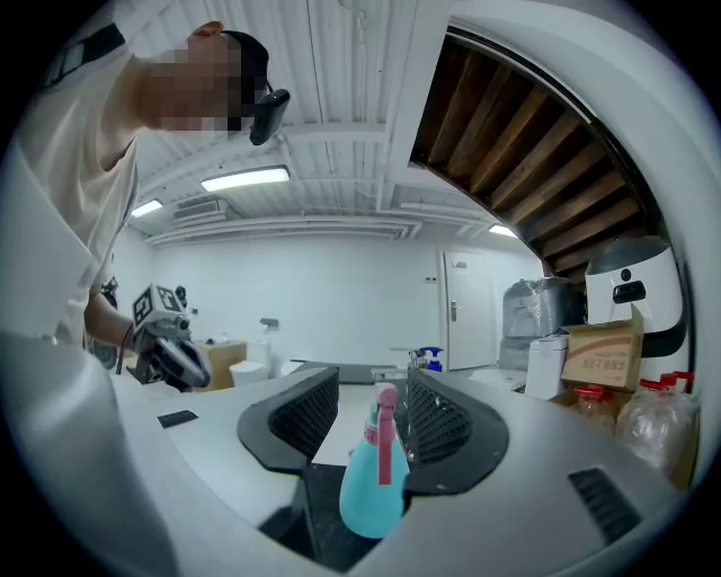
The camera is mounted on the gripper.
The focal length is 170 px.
lens-to-point at (497, 281) distance = 2.70m.
depth reading for the point at (305, 245) = 2.70m.
nearer of the point at (437, 174) and the point at (310, 339) = The point at (437, 174).
sensor-to-point at (435, 177) distance = 1.64m.
